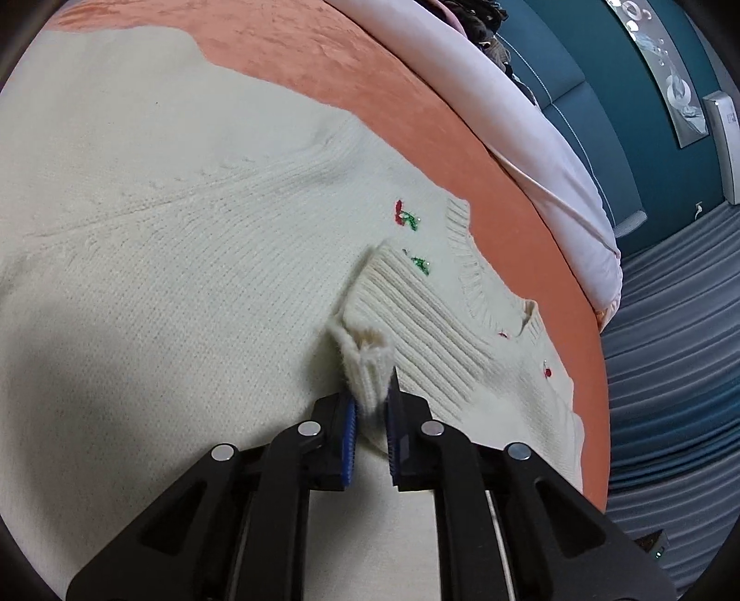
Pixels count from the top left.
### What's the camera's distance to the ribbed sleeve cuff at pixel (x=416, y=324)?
Depth: 13.7 centimeters.

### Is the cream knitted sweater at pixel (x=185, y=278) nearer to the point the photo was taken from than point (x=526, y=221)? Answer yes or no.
Yes.

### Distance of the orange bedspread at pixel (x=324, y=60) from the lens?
Somewhere near 21.6 centimeters.

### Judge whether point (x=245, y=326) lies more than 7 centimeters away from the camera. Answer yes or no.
Yes.

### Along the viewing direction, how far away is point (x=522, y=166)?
Depth: 56.0 centimeters.

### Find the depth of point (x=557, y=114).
It's 98.2 centimeters away.

